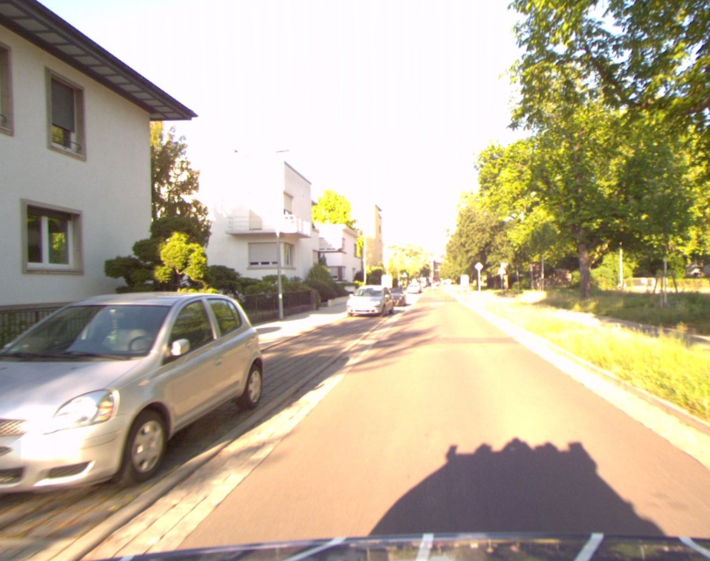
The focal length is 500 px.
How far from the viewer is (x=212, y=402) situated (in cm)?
547

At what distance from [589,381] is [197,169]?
31037 millimetres

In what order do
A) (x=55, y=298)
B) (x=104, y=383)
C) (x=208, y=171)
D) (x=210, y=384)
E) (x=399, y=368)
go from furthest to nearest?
(x=208, y=171)
(x=55, y=298)
(x=399, y=368)
(x=210, y=384)
(x=104, y=383)

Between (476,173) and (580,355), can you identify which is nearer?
(580,355)

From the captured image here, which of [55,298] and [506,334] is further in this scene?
[506,334]

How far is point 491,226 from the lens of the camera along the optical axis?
51.3 metres

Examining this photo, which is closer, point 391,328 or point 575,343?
point 575,343

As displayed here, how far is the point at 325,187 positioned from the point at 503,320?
56.3 meters

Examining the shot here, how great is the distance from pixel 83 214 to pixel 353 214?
5693 cm

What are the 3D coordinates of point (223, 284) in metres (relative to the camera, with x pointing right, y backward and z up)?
(-6.31, -26.21, -0.22)

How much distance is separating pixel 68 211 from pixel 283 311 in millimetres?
9476

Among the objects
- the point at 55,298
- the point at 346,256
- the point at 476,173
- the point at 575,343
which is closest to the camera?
the point at 575,343

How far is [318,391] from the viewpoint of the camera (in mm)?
8334

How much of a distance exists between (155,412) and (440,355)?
27.1 feet

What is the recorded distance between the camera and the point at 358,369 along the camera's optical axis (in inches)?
405

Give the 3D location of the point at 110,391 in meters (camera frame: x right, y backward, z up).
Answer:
(-1.88, -4.28, -0.88)

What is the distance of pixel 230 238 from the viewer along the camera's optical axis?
3413 cm

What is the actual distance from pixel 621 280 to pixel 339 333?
151 ft

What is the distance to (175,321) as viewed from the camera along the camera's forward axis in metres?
5.27

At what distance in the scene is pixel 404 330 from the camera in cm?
1768

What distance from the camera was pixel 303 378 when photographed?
30.7 ft

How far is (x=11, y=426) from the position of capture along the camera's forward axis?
384cm

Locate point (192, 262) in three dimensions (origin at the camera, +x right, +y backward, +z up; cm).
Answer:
(-446, -1501, 50)
